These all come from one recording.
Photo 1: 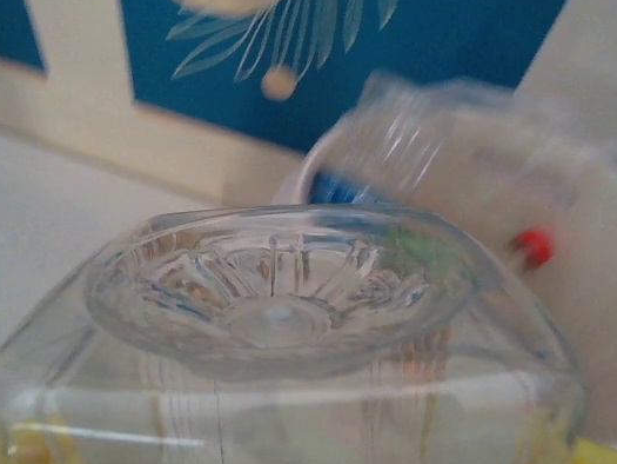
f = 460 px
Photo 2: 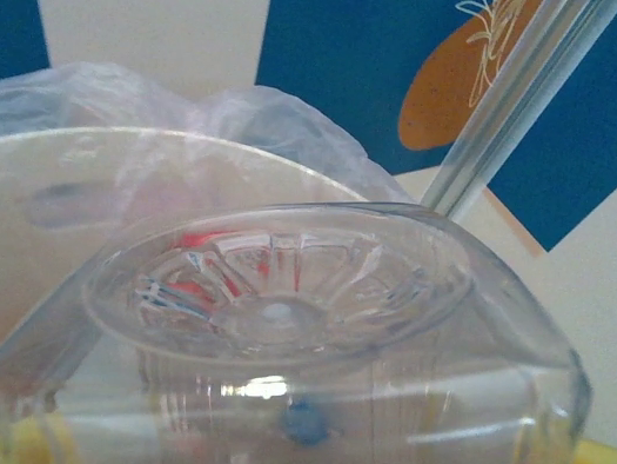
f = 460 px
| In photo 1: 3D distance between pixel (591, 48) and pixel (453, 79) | 111 mm |
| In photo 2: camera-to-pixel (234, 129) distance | 188 mm |
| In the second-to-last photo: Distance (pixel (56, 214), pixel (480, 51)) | 546 mm |
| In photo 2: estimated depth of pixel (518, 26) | 403 mm |
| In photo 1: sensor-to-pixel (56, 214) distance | 610 mm |
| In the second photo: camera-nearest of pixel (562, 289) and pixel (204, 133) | Pixel (204, 133) |
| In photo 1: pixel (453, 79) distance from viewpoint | 451 mm |
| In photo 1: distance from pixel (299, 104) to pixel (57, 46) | 312 mm |
